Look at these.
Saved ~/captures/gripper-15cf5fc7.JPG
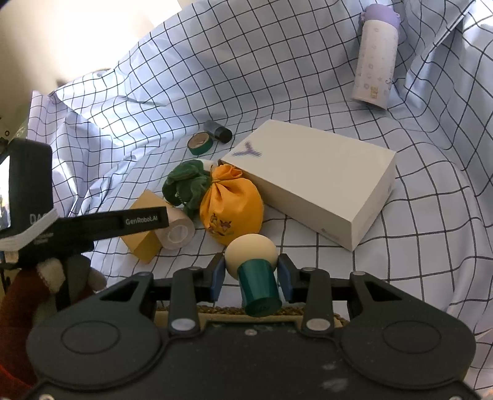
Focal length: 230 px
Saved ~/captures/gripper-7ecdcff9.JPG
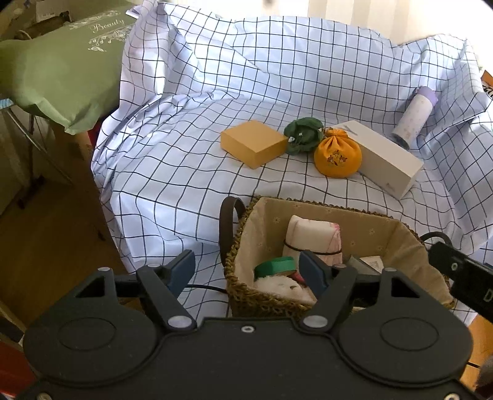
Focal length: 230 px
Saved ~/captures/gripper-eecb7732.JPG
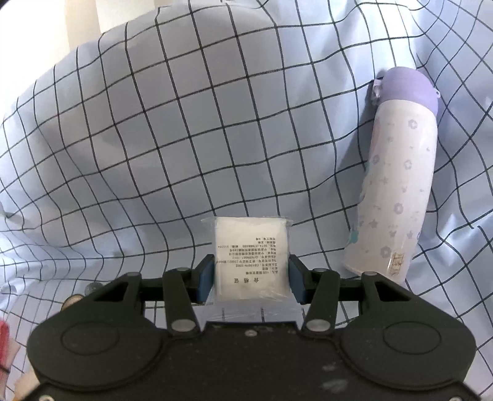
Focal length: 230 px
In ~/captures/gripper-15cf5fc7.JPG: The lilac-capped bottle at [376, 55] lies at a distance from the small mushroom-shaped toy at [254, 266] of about 13.3 inches.
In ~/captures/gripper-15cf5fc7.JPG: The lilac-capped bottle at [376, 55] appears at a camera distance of 10.0 inches.
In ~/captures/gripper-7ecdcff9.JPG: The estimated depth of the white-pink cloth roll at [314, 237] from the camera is 10.3 inches.
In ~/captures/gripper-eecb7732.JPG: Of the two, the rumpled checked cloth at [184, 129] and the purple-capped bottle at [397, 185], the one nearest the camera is the purple-capped bottle.
